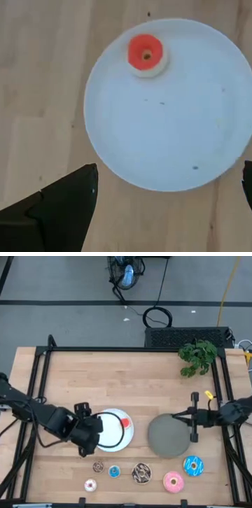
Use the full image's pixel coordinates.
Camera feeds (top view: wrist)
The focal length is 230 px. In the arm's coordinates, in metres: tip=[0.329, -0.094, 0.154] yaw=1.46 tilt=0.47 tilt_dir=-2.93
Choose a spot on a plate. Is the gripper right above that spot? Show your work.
Plate: at (170, 105)
Going straight down, the gripper lands at: (178, 157)
Error right in the image ~ -0.009 m
Error up in the image ~ 0.063 m
Image right, in the arm's axes = (cos(yaw), sin(yaw)) = (cos(1.46), sin(1.46)) = (0.111, 0.994)
Image up, in the arm's axes = (-sin(yaw), cos(yaw)) = (-0.994, 0.111)
Move = error right * image right + error up * image up = -0.009 * (0.111, 0.994) + 0.063 * (-0.994, 0.111) = (-0.064, -0.002) m
New position = tip + move = (0.329, -0.094) + (-0.064, -0.002) = (0.265, -0.096) m
Distance to move = sqrt((-0.064)**2 + (-0.002)**2) = 0.064 m
Lined up (within 0.02 m)? 0.064 >= 0.02, so no
